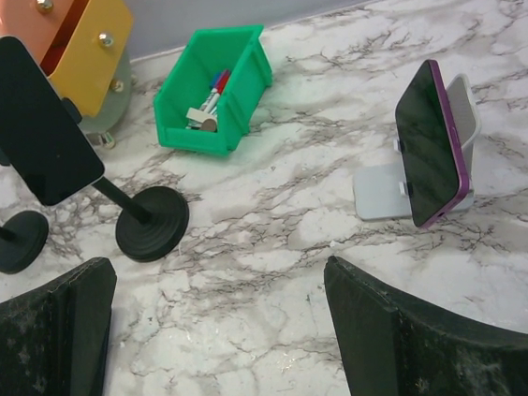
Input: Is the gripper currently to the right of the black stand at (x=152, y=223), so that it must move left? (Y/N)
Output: Y.
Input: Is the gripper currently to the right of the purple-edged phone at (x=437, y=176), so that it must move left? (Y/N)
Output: N.
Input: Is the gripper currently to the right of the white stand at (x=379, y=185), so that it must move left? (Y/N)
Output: N.
